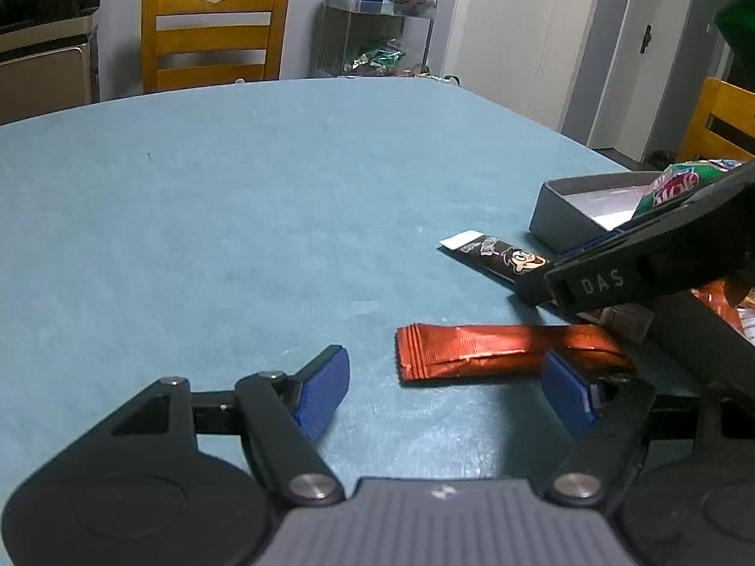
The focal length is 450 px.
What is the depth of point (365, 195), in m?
0.325
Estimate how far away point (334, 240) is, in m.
0.271
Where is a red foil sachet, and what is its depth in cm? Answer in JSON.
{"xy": [472, 349], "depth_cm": 19.4}
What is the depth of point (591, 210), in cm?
34.7
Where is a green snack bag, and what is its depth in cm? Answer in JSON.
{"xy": [680, 178], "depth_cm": 28.1}
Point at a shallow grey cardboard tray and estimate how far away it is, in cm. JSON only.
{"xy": [707, 346], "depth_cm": 20.8}
